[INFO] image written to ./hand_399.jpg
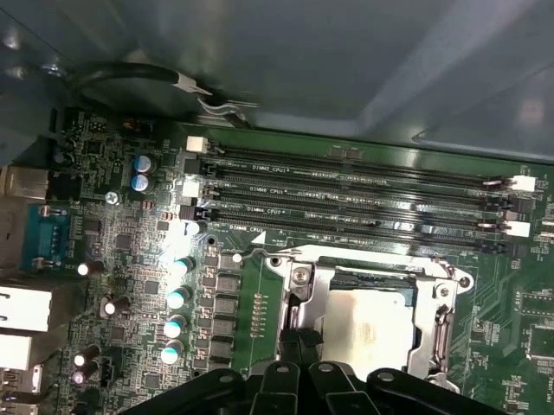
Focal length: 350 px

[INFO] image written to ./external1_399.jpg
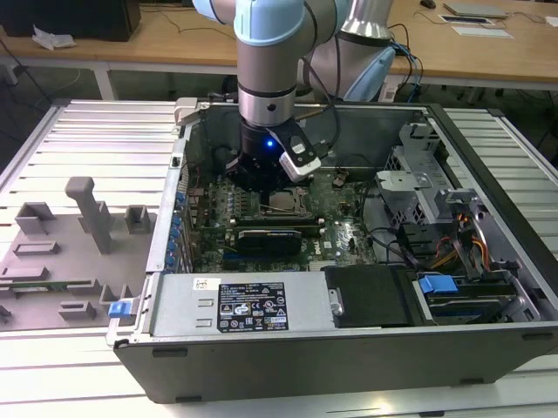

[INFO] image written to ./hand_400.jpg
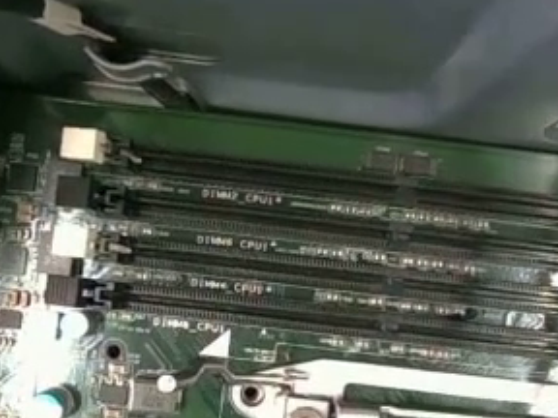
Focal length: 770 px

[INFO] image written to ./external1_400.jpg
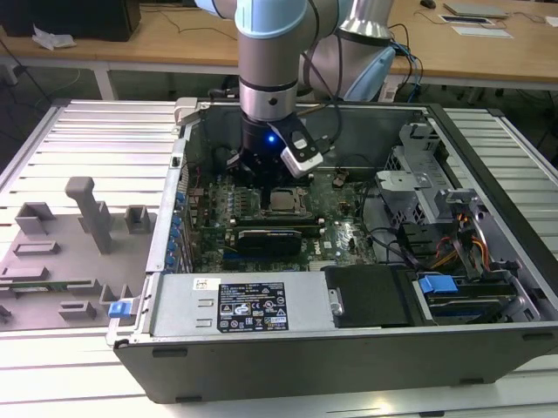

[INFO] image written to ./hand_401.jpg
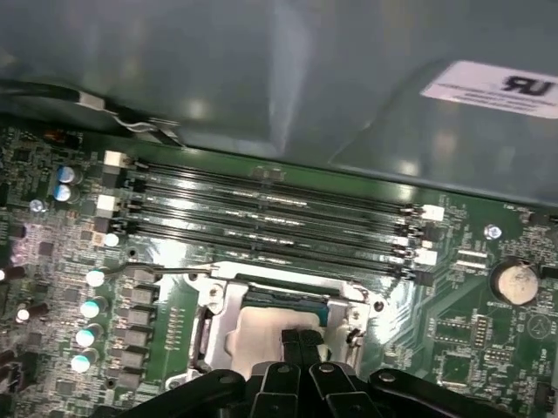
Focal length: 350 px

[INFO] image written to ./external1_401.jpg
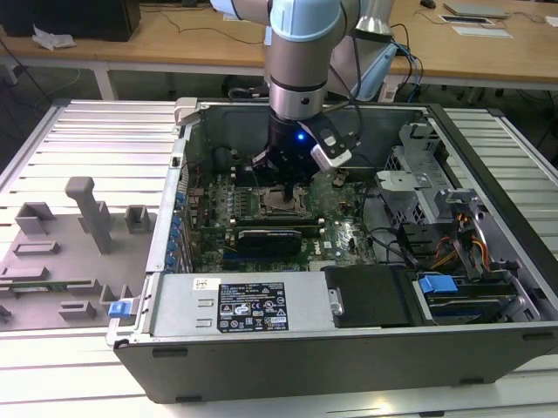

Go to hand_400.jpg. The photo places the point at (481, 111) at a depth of 16.0 centimeters.
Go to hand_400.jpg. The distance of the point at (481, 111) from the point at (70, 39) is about 8.2 centimeters.
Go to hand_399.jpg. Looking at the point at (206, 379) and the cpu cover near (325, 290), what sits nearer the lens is the point at (206, 379).
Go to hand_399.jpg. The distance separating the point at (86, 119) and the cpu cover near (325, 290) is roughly 14.2 centimeters.
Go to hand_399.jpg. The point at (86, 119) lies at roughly 16.6 centimeters from the camera.
